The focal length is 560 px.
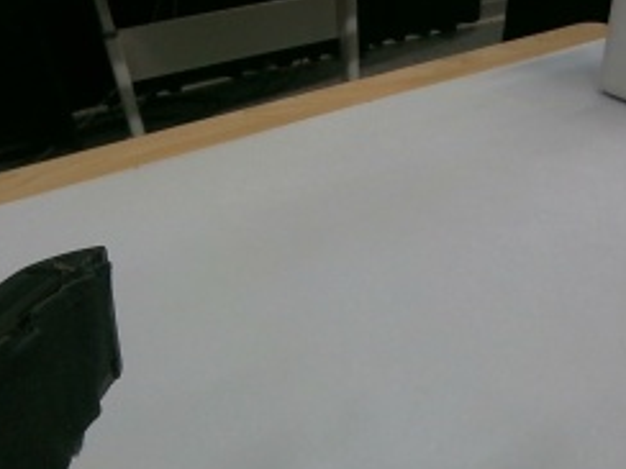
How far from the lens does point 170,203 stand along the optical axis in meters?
0.364

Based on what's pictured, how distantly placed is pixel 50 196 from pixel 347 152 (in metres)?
0.206

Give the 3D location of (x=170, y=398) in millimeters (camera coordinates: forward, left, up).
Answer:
(236, 60, -70)

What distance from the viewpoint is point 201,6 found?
184.2 centimetres

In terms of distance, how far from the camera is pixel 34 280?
7.8 cm

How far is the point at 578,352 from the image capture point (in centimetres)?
23.9

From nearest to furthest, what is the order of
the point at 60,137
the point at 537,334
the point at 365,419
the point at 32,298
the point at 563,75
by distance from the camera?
the point at 32,298 → the point at 365,419 → the point at 537,334 → the point at 563,75 → the point at 60,137

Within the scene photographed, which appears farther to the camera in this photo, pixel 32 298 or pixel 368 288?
pixel 368 288

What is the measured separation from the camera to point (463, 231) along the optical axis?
0.318 meters

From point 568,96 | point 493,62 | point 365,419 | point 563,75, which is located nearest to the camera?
point 365,419

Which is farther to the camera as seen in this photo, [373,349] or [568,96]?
[568,96]

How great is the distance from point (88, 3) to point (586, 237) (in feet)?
5.326

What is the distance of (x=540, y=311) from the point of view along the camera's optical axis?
0.261m

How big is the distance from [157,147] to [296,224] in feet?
0.630

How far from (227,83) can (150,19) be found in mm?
492

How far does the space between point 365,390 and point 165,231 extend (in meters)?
0.168

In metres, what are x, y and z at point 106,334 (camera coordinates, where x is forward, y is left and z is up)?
(0.085, 0.031, -0.015)

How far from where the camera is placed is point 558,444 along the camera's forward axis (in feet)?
0.667

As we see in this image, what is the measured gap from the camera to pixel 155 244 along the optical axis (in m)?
0.329

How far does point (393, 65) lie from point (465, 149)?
2.026 m

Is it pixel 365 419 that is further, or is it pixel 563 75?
pixel 563 75

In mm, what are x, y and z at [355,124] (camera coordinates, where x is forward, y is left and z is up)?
(444, -34, 87)

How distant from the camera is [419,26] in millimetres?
2576
